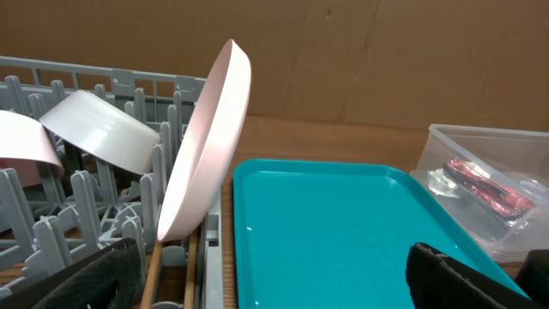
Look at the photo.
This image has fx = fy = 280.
The plate @ (207,147): how far in front of the fingers, along the direction the hand points? Use cm. Just the number.
8.1
Lining up with the plate @ (207,147) — what's the left/right and up/down move for the gripper? Use cm. Just the number. Use signs: + is right and down.
[-4.0, -0.3]
